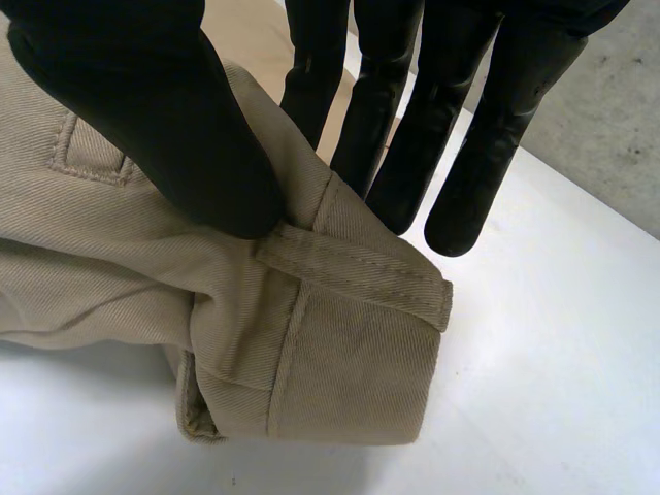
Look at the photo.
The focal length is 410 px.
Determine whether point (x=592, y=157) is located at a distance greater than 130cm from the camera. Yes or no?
no
